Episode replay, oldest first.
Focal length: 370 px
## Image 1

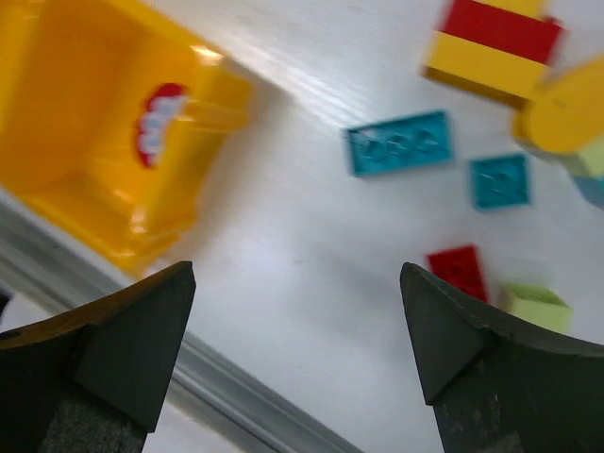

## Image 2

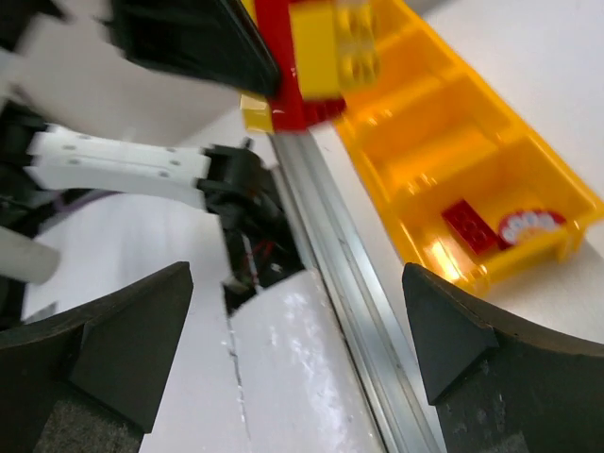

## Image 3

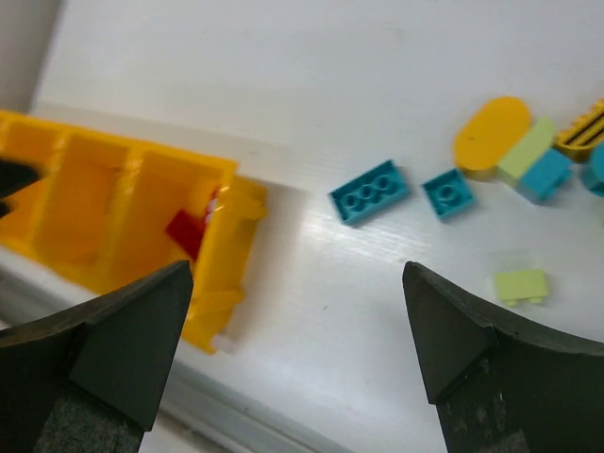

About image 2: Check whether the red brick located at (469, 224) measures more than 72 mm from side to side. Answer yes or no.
no
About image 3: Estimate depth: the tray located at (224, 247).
Roughly 329 mm from the viewpoint.
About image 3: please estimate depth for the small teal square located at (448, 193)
Roughly 302 mm.
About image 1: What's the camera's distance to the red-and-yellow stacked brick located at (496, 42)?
Roughly 200 mm from the viewpoint.
